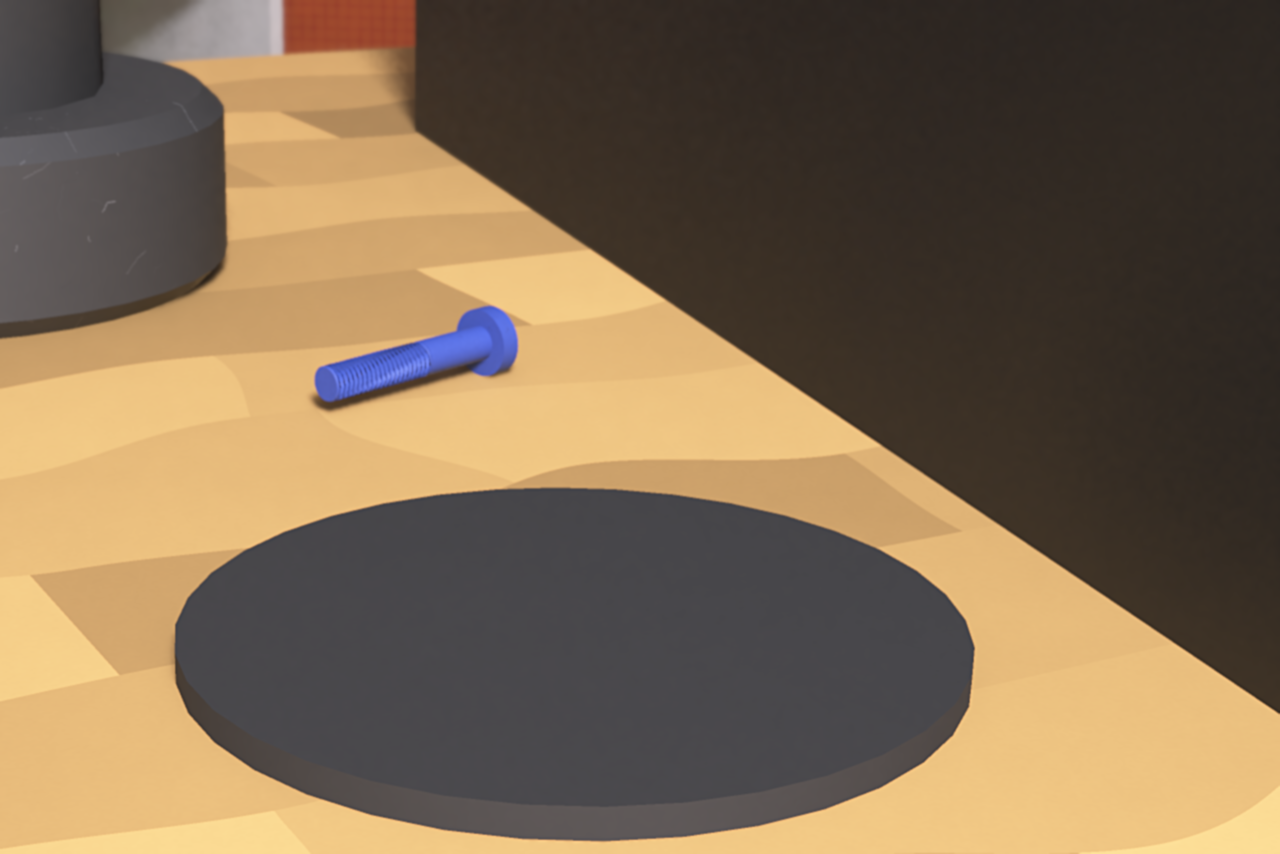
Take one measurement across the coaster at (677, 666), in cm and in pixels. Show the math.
Actual size ≈ 9.3 cm
Endpoints: (175, 652), (972, 675)
Apparent size = √((972 - 175)² + (675 - 652)²) = 797 px
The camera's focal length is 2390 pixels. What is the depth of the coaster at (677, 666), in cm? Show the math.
Distance = focal length · actual size / apparent size = 2390 · 9.3 / 797 = 27.9 cm
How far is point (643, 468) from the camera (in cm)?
35.9
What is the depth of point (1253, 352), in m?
0.28
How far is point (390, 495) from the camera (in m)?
0.34
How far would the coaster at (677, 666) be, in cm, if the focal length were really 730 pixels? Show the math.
Distance = focal length · actual size / apparent size = 730 · 9.3 / 797 = 8.5 cm
